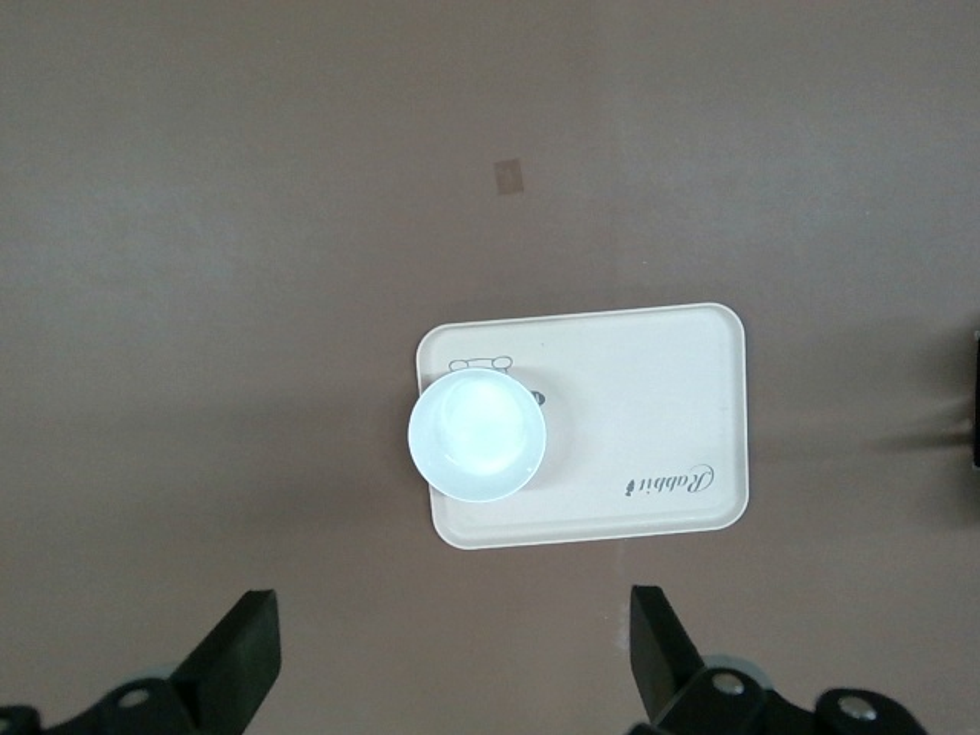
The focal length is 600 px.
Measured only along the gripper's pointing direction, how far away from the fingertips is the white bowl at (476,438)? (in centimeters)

38.7

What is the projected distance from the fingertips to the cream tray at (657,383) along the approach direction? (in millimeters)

400

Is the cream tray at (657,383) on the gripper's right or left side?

right

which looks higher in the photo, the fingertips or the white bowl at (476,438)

the white bowl at (476,438)

